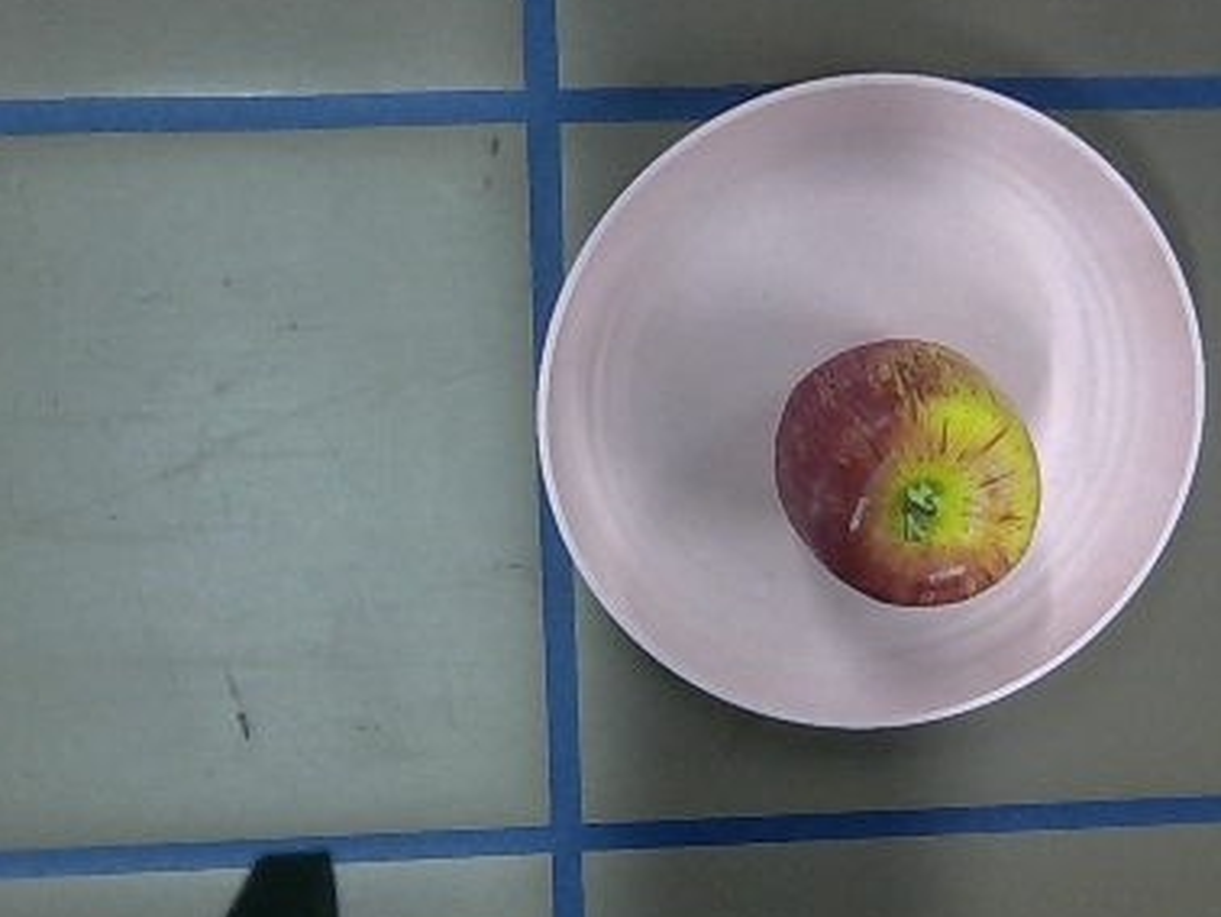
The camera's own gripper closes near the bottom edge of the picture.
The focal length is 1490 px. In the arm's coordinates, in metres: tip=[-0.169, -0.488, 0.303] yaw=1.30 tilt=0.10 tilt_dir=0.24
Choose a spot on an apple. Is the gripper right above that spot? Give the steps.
Apple: at (906, 466)
Spot straight below the gripper: (661, 343)
Offset right in the image ≈ 0.063 m
Offset up in the image ≈ -0.022 m
Image right, in the arm's axes = (cos(yaw), sin(yaw)) = (cos(1.30), sin(1.30)) = (0.267, 0.964)
Image up, in the arm's axes = (-sin(yaw), cos(yaw)) = (-0.964, 0.267)
Move = offset right × image right + offset up × image up = 0.063 × (0.267, 0.964) + (-0.022) × (-0.964, 0.267) = (0.038, 0.055) m
Goal = tip + move = (-0.169, -0.488) + (0.038, 0.055) = (-0.131, -0.433) m
Length of the move = √(0.038² + 0.055²) = 0.067 m
Lined up (within 0.02 m)? 0.067 ≥ 0.02, so no
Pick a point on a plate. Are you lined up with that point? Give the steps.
Plate: at (841, 211)
Spot straight below the gripper: (661, 343)
Offset right in the image ≈ 0.055 m
Offset up in the image ≈ 0.040 m
Image right, in the arm's axes = (cos(yaw), sin(yaw)) = (cos(1.30), sin(1.30)) = (0.267, 0.964)
Image up, in the arm's axes = (-sin(yaw), cos(yaw)) = (-0.964, 0.267)
Move = offset right × image right + offset up × image up = 0.055 × (0.267, 0.964) + 0.040 × (-0.964, 0.267) = (-0.024, 0.064) m
Goal = tip + move = (-0.169, -0.488) + (-0.024, 0.064) = (-0.193, -0.424) m
Length of the move = √((-0.024)² + 0.064²) = 0.068 m
Lined up (within 0.02 m)? 0.068 ≥ 0.02, so no
